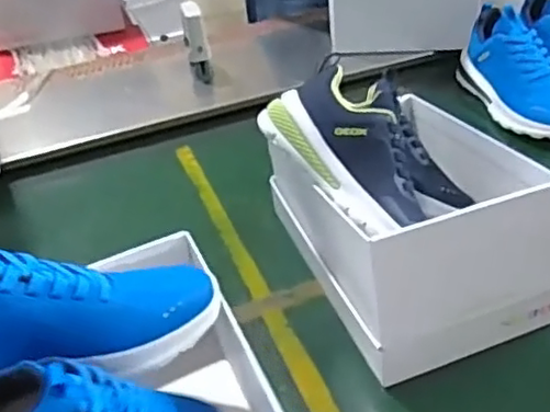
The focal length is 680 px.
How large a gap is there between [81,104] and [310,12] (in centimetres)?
47.3

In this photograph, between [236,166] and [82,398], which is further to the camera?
[236,166]

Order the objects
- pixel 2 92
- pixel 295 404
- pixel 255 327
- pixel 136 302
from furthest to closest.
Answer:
pixel 2 92 > pixel 255 327 > pixel 295 404 > pixel 136 302

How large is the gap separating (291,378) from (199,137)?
0.447 m

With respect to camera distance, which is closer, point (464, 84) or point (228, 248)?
point (228, 248)

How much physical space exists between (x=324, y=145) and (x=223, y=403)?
0.249 meters

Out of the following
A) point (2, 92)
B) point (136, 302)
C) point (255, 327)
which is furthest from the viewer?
point (2, 92)

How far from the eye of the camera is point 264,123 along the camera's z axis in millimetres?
655

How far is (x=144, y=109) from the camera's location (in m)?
1.141

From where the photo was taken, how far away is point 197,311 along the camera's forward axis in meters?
0.527

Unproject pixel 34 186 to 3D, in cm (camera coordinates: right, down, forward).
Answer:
(-32.0, -2.6, 94.1)

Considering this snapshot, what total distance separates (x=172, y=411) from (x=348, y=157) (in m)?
0.272

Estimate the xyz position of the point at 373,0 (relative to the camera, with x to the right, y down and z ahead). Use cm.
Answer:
(15.6, -32.3, 106.1)

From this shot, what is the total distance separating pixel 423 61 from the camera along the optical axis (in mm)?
1111

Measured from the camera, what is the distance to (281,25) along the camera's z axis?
1328 mm

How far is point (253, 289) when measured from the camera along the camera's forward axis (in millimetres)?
738

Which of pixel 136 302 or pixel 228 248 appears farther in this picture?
pixel 228 248

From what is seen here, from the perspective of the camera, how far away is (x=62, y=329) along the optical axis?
0.470m

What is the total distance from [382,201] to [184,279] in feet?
0.638

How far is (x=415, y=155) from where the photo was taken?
0.704 meters

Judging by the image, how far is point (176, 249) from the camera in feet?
2.050

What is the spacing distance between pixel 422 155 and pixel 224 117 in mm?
357

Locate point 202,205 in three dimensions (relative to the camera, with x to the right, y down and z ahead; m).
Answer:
(-0.090, -0.001, 0.871)
